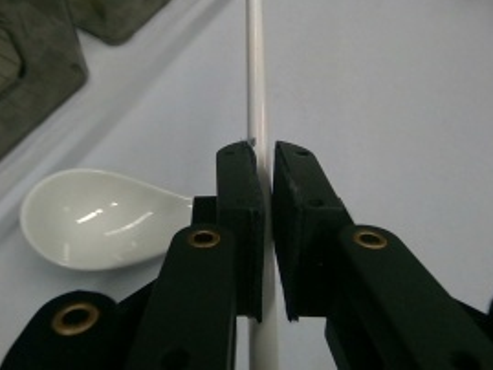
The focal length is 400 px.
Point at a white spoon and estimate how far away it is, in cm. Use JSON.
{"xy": [101, 220], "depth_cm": 16.2}
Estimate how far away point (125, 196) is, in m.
0.17
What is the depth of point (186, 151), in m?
0.20
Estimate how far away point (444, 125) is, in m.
0.21
